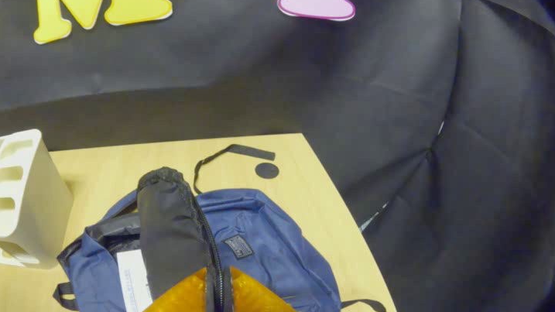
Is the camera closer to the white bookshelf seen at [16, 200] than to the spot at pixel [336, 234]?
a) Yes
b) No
a

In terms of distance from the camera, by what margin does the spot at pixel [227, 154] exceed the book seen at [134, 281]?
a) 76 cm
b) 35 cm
b

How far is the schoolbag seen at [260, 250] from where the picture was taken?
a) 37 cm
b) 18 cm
a

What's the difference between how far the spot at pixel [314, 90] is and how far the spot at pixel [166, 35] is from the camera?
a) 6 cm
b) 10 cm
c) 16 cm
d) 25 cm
c

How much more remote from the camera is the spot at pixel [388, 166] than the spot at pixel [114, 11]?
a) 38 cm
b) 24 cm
a

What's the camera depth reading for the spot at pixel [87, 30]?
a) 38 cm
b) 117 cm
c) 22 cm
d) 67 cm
a

